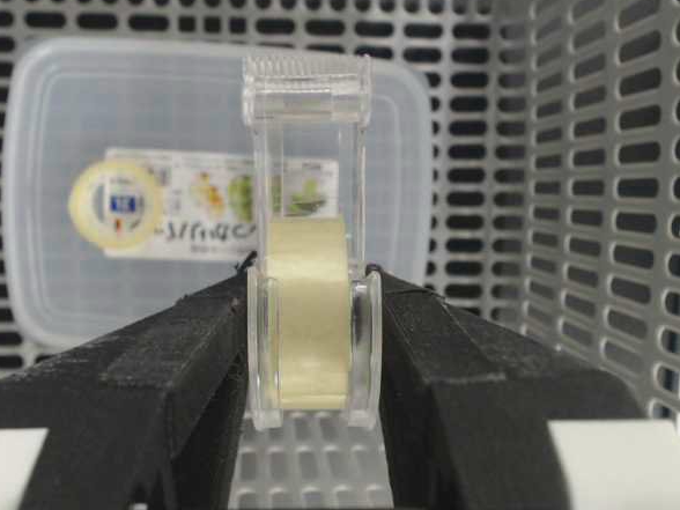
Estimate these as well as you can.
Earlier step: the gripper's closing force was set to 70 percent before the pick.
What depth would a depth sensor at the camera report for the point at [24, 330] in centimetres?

36.2 centimetres

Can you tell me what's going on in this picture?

Black gripper fingers are holding a clear dispenser with a roll of yellowish tape above a grey slotted basket that has a translucent plastic container in it.

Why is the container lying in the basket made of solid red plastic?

It isn't red; the container is a translucent, whitish plastic.

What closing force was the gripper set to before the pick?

70 percent

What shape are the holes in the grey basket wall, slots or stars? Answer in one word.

Slots

